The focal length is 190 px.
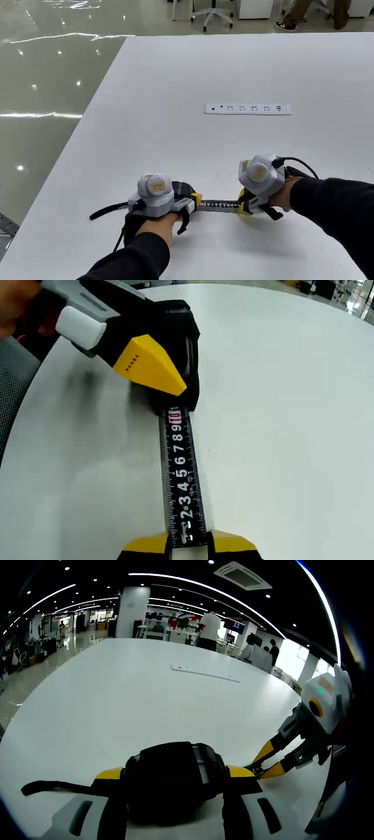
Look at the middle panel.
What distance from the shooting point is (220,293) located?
375 millimetres

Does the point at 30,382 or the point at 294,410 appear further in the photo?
the point at 30,382

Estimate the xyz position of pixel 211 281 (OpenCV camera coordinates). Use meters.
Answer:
(0.436, -2.399, 2.681)

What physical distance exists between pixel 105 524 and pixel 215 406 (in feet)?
0.45

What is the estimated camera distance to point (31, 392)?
20.9cm

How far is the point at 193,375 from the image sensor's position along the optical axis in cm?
14.6

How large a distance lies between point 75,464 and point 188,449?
101mm

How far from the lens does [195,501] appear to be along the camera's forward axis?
0.12 meters

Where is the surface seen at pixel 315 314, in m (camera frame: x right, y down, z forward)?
(0.325, -0.282, 0.361)

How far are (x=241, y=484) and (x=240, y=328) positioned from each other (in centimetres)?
23.6

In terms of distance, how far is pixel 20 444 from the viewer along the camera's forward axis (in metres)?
0.16

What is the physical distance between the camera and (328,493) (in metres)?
0.13

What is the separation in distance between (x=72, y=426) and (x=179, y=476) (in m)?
0.12

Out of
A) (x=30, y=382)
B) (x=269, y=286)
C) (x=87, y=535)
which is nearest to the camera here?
(x=87, y=535)

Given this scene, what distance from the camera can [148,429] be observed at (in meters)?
0.17

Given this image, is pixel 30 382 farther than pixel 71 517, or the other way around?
pixel 30 382

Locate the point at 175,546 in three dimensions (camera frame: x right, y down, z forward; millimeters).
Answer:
(-7, 76, 98)

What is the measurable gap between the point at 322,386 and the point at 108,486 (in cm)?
26.2

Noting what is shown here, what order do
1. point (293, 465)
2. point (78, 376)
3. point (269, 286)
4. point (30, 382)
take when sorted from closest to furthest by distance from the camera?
point (293, 465), point (78, 376), point (30, 382), point (269, 286)

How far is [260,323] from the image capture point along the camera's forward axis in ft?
0.94

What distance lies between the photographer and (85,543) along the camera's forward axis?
109 millimetres

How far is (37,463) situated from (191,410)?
0.532 feet

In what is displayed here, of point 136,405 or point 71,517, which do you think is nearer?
point 71,517
